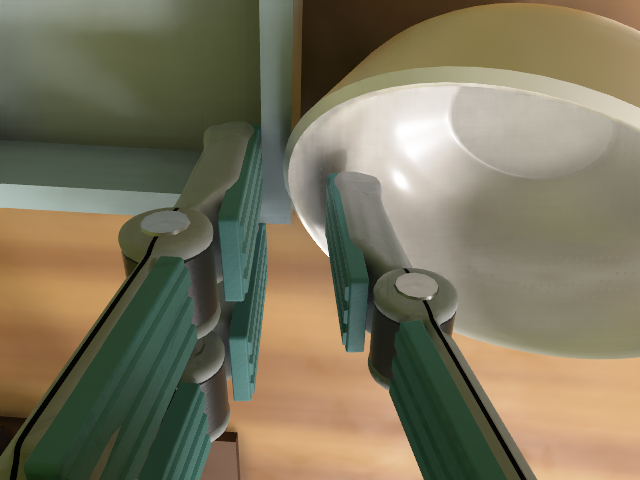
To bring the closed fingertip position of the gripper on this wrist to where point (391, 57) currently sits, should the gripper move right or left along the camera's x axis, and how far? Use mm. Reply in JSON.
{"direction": "right", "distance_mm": 18}

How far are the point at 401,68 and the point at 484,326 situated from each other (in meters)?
0.094

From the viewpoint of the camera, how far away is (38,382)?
228 mm

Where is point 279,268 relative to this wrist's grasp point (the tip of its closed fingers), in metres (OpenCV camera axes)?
(-0.008, 0.010, 0.059)

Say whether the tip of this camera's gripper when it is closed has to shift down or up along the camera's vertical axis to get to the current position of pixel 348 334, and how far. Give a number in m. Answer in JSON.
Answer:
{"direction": "down", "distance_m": 0.019}

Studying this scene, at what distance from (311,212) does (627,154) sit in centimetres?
7.7

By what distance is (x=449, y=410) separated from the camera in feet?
0.251

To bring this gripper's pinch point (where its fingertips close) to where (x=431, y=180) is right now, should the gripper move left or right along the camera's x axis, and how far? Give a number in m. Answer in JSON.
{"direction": "right", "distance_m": 0.038}

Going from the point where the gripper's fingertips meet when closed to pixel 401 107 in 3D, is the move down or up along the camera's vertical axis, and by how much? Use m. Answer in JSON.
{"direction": "up", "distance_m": 0.034}

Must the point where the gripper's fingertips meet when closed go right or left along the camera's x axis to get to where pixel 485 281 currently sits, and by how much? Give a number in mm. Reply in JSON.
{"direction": "right", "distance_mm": 55}

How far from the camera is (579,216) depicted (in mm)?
153

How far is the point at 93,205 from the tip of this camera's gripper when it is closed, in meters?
0.055

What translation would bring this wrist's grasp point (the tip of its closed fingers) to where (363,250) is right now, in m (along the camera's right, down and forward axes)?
(0.014, 0.002, -0.022)

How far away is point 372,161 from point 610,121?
59 mm

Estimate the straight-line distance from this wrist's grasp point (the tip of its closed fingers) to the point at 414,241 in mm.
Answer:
50

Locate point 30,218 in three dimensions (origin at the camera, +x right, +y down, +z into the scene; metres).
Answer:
(-0.096, -0.007, 0.186)

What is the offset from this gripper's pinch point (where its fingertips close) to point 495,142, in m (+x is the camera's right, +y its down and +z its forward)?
(0.053, -0.026, 0.019)

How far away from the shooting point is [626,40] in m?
0.093

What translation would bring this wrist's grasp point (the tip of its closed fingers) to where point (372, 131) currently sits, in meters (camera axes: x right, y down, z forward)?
(0.020, -0.029, 0.018)

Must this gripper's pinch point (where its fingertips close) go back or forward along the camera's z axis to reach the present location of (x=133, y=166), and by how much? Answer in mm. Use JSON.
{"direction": "forward", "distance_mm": 22}
